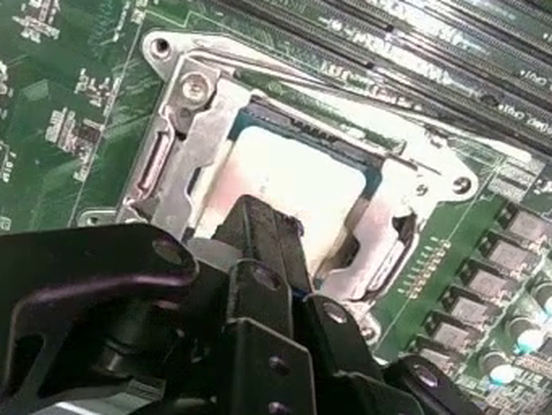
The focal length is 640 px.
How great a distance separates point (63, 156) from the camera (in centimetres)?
18.6

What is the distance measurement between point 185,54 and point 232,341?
102 millimetres

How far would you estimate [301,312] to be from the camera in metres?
0.13

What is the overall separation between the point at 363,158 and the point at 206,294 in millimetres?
85

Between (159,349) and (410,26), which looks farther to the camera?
(410,26)

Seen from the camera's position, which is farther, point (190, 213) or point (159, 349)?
point (190, 213)

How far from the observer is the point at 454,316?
0.21 metres

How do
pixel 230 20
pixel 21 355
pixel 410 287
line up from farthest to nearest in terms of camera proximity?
pixel 410 287 → pixel 230 20 → pixel 21 355

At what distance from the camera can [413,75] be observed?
181 mm

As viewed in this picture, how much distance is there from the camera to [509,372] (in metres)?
0.21

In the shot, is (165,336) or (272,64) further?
(272,64)

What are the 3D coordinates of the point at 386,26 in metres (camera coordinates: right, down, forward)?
(0.028, -0.047, 0.176)

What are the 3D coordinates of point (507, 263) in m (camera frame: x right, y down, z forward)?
(0.069, 0.017, 0.199)

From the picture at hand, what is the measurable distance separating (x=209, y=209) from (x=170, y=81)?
0.123ft

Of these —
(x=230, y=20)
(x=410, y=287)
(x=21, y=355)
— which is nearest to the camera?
(x=21, y=355)

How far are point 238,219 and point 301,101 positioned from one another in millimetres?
45

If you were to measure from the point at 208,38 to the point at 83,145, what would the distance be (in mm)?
47

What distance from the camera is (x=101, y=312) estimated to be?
0.10 m

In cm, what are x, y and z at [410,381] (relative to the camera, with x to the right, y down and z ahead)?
(2.4, 3.2, 11.7)

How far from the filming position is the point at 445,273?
207 mm

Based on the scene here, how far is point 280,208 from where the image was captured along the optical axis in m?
0.19

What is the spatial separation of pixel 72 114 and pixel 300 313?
3.78 inches

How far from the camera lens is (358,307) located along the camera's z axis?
0.20 meters
